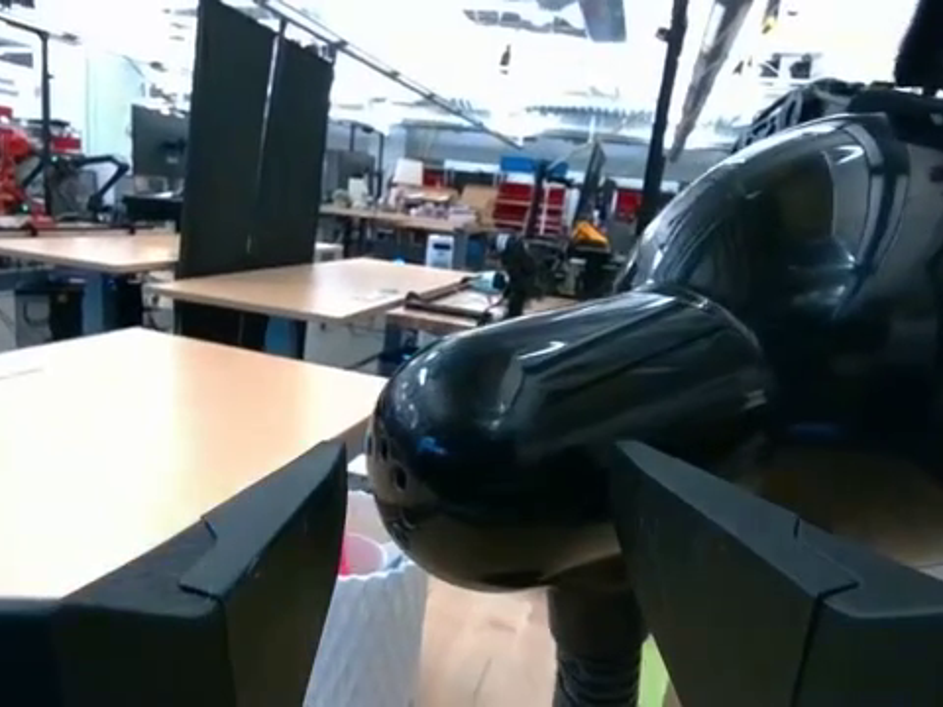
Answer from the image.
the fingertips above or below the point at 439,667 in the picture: above
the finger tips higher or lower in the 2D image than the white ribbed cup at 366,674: higher
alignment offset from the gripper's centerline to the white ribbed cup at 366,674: left: 4.8 cm; down: 25.5 cm
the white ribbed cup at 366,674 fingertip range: 32.6 cm
